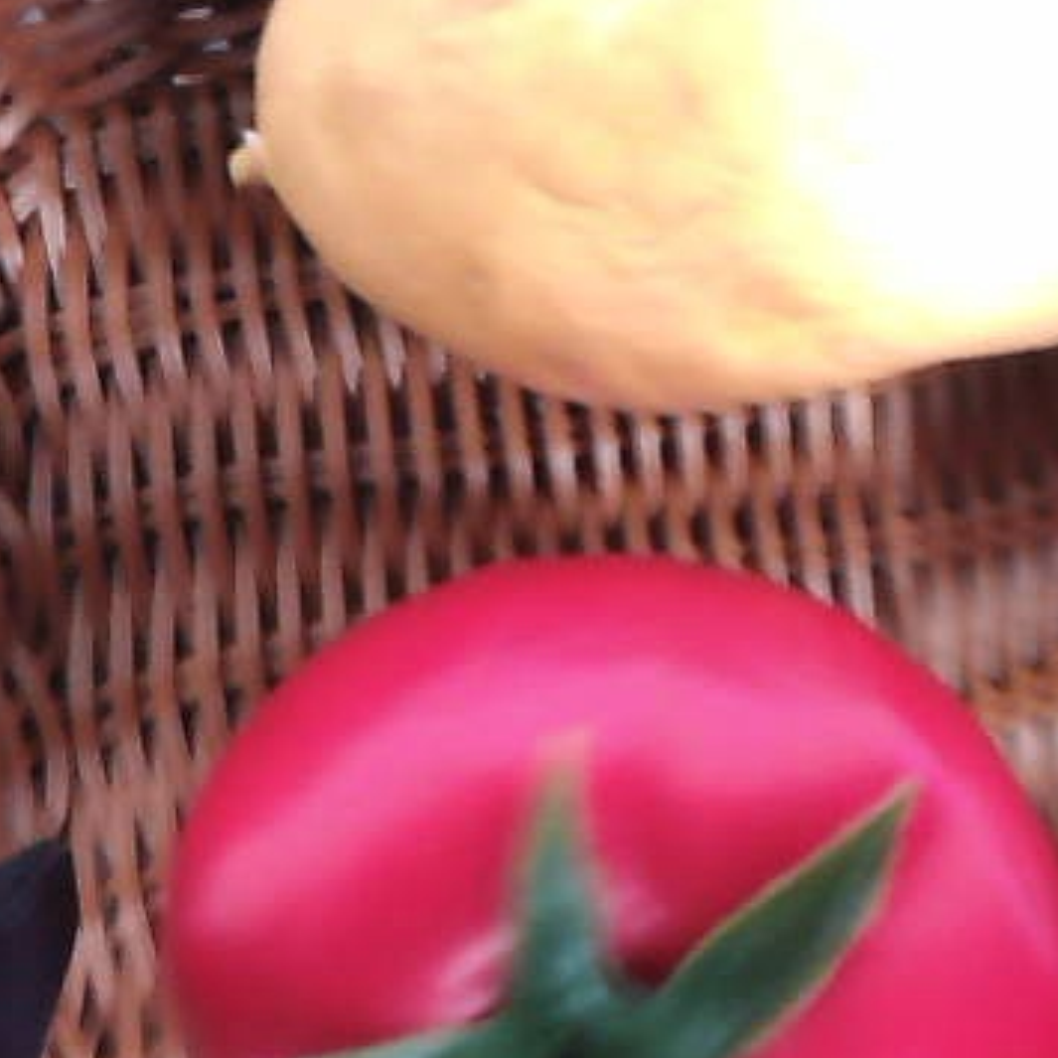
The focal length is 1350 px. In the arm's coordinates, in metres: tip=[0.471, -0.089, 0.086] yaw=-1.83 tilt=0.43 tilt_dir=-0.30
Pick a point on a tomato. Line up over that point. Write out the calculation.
Tomato: pixel (636, 937)
Spot straight below the gripper: (593, 872)
Offset right in the image ≈ 0.003 m
Offset up in the image ≈ 0.000 m
Image right, in the arm's axes = (cos(yaw), sin(yaw)) = (cos(-1.83), sin(-1.83)) = (-0.256, -0.967)
Image up, in the arm's axes = (-sin(yaw), cos(yaw)) = (0.967, -0.256)
Move = offset right × image right + offset up × image up = 0.003 × (-0.256, -0.967) + 0.000 × (0.967, -0.256) = (-0.001, -0.003) m
Target = tip + move = (0.471, -0.089) + (-0.001, -0.003) = (0.470, -0.092) m
Distance to move = √((-0.001)² + (-0.003)²) = 0.003 m
Already lined up (within 0.02 m)? 0.003 < 0.02, so yes
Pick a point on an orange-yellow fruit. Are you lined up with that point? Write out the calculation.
Orange-yellow fruit: pixel (785, 81)
Spot straight below the gripper: (593, 872)
Offset right in the image ≈ 0.015 m
Offset up in the image ≈ 0.064 m
Image right, in the arm's axes = (cos(yaw), sin(yaw)) = (cos(-1.83), sin(-1.83)) = (-0.256, -0.967)
Image up, in the arm's axes = (-sin(yaw), cos(yaw)) = (0.967, -0.256)
Move = offset right × image right + offset up × image up = 0.015 × (-0.256, -0.967) + 0.064 × (0.967, -0.256) = (0.058, -0.031) m
Target = tip + move = (0.471, -0.089) + (0.058, -0.031) = (0.529, -0.120) m
Distance to move = √(0.058² + (-0.031)²) = 0.066 m
Lined up (within 0.02 m)? 0.066 ≥ 0.02, so no
